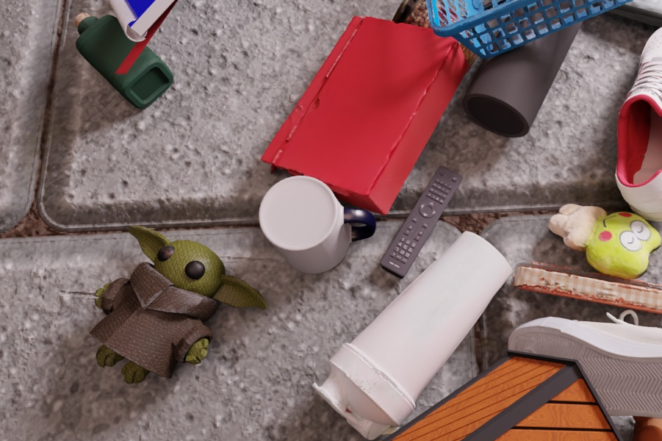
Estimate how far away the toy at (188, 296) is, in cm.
69.5
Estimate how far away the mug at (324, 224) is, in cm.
70.9
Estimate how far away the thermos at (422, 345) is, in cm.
67.7
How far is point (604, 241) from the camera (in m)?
0.70
